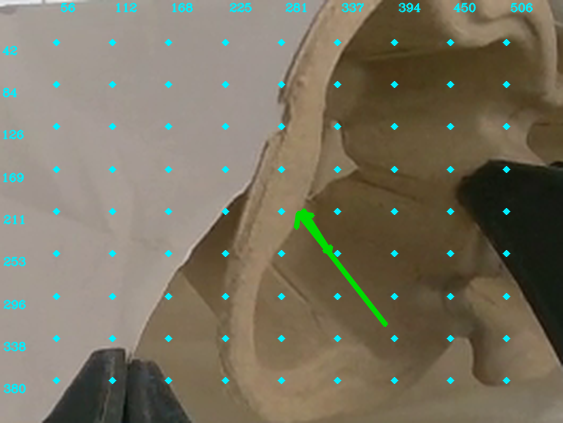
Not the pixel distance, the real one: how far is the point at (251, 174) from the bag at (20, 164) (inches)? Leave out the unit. 3.2
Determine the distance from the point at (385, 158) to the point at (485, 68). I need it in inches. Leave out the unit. 1.3
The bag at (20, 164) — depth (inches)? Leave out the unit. 7.9
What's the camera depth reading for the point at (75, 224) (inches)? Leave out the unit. 7.0
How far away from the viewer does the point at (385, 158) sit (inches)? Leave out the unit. 8.9
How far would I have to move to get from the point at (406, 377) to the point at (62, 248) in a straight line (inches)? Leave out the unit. 3.6
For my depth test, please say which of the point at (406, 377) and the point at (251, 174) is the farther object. point at (406, 377)
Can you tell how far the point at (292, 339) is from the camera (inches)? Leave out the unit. 7.3
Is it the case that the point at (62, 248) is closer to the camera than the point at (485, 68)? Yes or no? Yes.
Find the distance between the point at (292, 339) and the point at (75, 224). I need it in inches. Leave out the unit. 2.1
